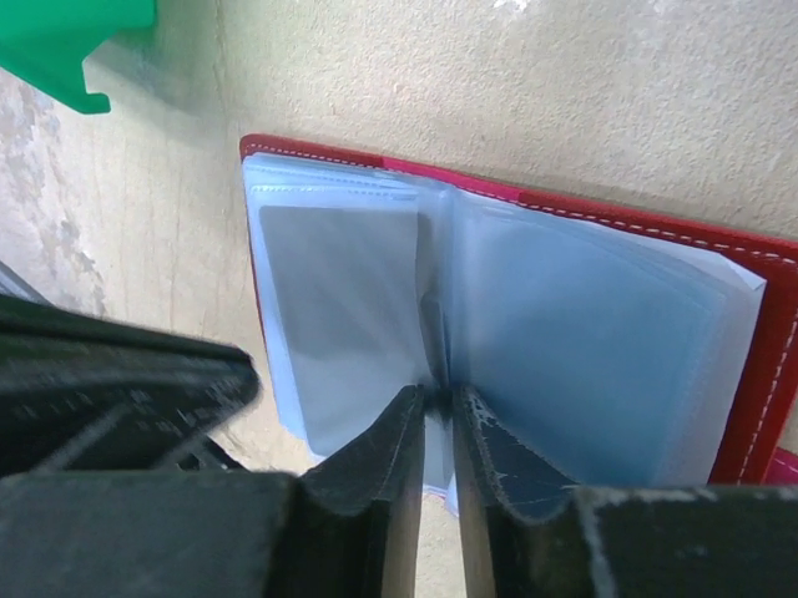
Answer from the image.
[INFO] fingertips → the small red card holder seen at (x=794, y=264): 90 millimetres
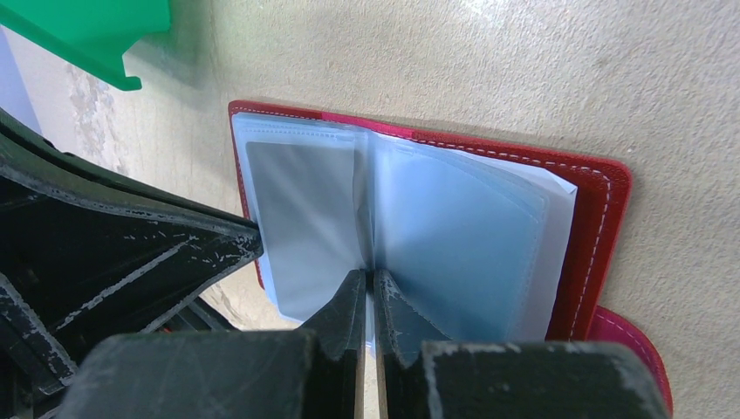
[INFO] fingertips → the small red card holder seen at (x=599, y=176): 88 millimetres
